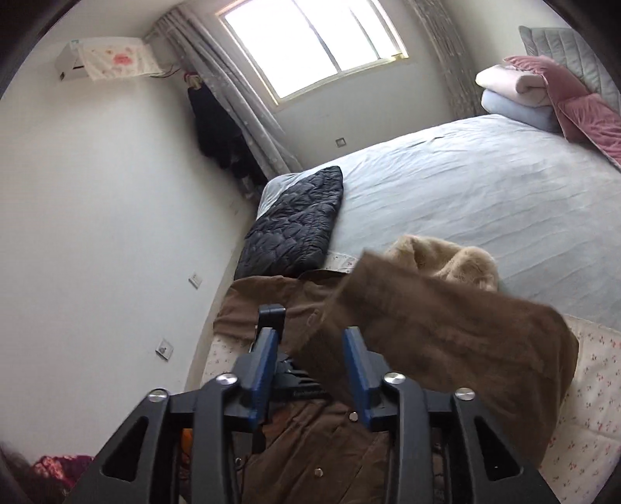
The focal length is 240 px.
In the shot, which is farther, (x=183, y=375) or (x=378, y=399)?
(x=183, y=375)

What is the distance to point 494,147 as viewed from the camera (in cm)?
68.9

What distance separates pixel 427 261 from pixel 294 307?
305 mm

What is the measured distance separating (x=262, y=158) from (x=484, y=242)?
1.913 m

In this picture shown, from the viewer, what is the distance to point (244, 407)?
71mm

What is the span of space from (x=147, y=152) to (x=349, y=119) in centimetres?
175.4

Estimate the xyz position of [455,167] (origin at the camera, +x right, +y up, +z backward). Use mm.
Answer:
(532, 381, -719)

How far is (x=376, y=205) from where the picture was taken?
76.7 centimetres

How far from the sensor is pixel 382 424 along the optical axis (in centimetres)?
6.6

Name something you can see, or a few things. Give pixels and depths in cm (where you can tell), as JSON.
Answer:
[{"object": "pink pillow", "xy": [566, 83]}, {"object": "collar", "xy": [443, 259], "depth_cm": 42.0}, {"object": "bed", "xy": [484, 186], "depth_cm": 58.0}, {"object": "dark quilted jacket", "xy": [294, 225], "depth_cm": 81.3}, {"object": "wall", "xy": [97, 232]}]

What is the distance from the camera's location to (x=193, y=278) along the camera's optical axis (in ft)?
4.562

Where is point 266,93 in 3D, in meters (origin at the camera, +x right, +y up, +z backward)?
(-0.435, 1.663, -1.781)

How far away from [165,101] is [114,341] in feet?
6.091

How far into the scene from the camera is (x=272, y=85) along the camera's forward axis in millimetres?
1781

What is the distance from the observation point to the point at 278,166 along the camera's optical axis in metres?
1.946

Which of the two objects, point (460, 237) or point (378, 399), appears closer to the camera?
point (378, 399)

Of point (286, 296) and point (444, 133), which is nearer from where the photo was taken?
point (286, 296)

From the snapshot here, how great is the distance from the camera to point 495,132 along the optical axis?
76.7 cm
